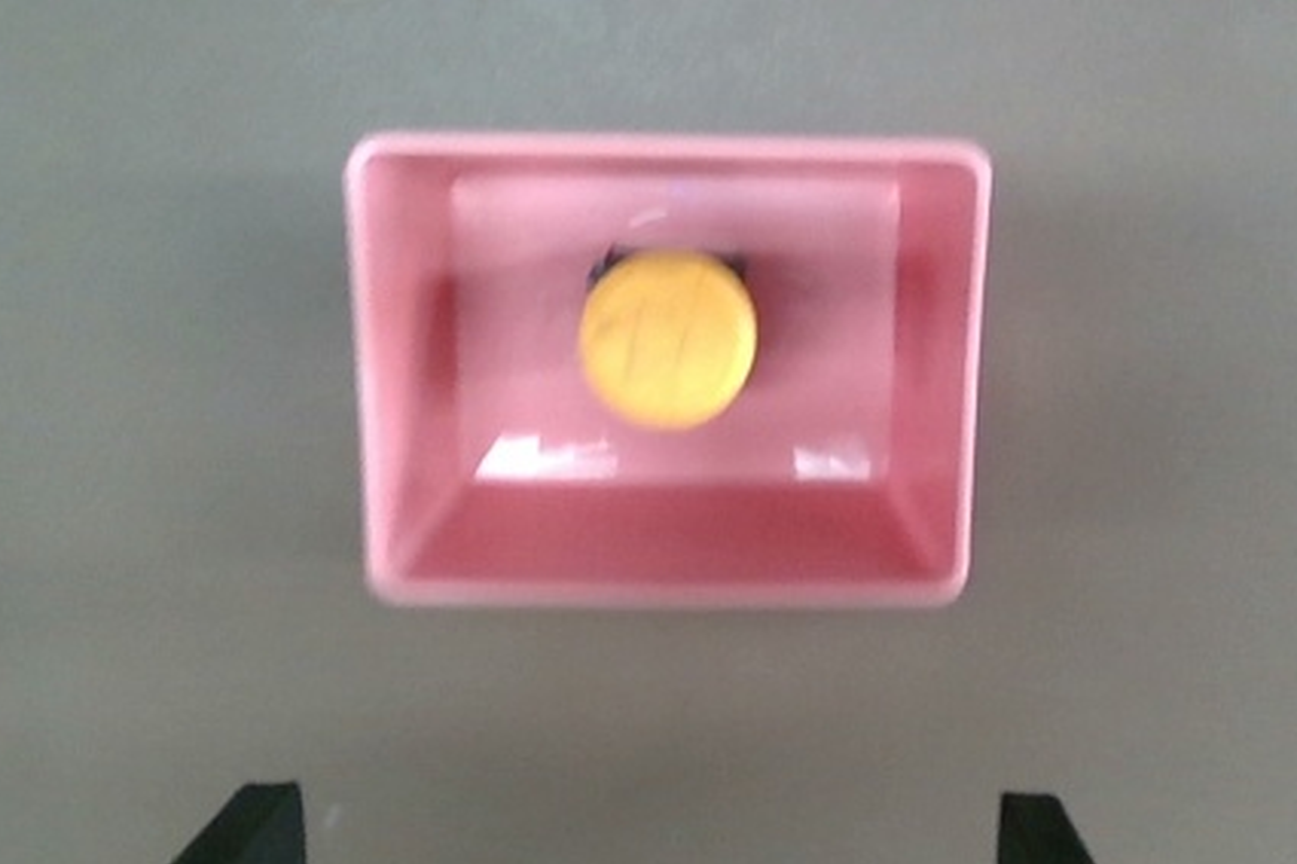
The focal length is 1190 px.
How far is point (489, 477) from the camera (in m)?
0.35
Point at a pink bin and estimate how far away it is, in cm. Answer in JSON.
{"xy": [511, 493], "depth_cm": 34.9}
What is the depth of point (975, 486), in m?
0.36
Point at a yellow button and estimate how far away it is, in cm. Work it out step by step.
Location: (666, 340)
Endpoints: (668, 251), (668, 428)
Span in pixels = 428 − 251 = 177 px
Actual span ≈ 4.0 cm
Depth = focal length × actual span ÷ span in pixels = 1190 × 4.0 ÷ 177 = 26.9 cm
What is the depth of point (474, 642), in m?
0.36
